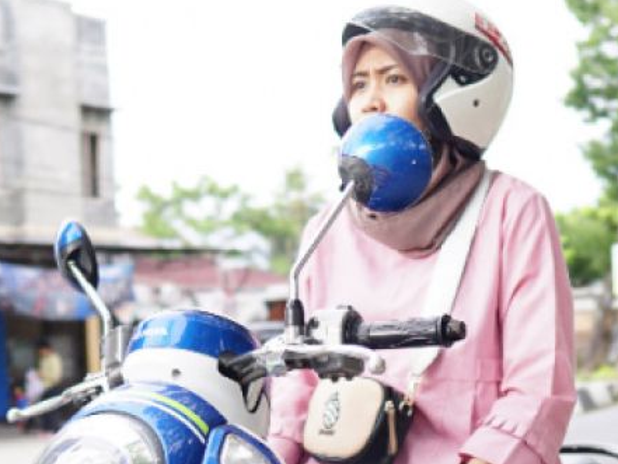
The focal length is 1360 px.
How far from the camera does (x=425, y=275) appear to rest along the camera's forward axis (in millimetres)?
2333

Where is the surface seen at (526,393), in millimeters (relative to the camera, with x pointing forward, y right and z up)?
(2128, 343, -254)

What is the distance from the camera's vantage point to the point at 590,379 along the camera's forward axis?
20.7 metres

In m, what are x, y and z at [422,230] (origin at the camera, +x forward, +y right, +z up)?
(2.34, 0.20, 0.00)

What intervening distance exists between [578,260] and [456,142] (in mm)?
31318

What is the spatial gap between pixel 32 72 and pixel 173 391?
22.8 m

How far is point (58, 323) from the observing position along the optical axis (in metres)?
23.2

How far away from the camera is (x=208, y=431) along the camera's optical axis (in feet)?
5.31

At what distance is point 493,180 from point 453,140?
0.37ft

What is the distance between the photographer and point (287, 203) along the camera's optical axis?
183ft

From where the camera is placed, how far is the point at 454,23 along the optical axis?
2261 mm

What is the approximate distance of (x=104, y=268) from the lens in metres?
19.6

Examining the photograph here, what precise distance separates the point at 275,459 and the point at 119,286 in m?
18.1

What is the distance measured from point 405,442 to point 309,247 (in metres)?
0.41

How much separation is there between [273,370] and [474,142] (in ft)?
2.56

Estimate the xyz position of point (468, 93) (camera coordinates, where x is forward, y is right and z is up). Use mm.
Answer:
(2283, 267, 230)

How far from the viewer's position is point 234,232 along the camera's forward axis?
182ft

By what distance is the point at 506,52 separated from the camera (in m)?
2.34
